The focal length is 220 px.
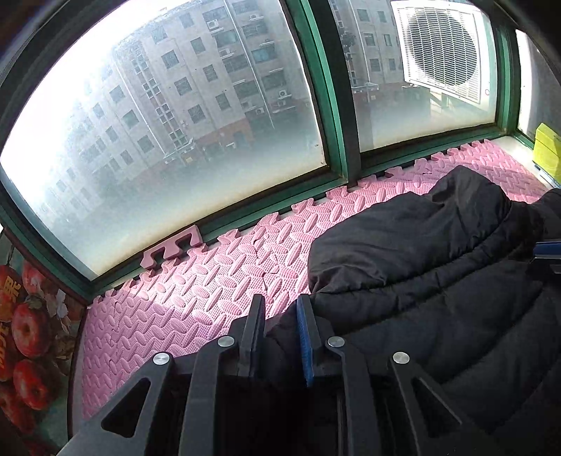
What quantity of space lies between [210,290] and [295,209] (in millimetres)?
161

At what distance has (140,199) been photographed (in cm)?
30.6

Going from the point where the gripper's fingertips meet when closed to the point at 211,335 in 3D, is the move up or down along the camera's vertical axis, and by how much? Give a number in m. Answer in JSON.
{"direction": "down", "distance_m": 0.063}

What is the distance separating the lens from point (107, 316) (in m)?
0.26

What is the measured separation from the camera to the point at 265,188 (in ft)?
1.20

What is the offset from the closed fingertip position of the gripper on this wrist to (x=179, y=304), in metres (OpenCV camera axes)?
(-0.126, 0.044, 0.107)

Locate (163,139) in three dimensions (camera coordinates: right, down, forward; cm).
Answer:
(-17.4, -14.6, 25.6)

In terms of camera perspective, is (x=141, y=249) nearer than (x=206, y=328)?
No

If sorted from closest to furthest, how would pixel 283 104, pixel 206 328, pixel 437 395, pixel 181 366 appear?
pixel 437 395 → pixel 181 366 → pixel 206 328 → pixel 283 104

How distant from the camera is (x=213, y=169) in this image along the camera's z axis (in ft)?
1.04

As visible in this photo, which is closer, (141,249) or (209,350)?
(209,350)

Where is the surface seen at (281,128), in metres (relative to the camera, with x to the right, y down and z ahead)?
(-0.002, -0.172, 0.304)

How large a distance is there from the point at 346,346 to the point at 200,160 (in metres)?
0.32

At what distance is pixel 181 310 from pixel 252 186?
22.9 centimetres

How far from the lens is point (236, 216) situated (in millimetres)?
327

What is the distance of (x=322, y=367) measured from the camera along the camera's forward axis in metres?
0.07

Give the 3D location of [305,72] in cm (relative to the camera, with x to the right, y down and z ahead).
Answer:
(3.3, -23.8, 24.0)

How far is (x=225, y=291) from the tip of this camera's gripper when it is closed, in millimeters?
125

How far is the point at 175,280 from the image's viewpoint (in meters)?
0.27

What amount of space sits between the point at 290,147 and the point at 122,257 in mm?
392

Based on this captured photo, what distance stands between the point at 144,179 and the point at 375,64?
1.397 feet

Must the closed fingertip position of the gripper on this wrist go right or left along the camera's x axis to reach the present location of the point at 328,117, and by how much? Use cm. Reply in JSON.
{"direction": "right", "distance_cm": 7.0}

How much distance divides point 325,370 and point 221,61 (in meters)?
0.33

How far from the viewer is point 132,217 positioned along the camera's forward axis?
0.32m

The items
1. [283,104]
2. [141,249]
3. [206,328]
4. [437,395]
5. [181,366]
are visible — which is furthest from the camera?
[141,249]

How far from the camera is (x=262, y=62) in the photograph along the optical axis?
0.722 feet

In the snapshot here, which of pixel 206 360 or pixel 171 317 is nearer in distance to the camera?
pixel 206 360
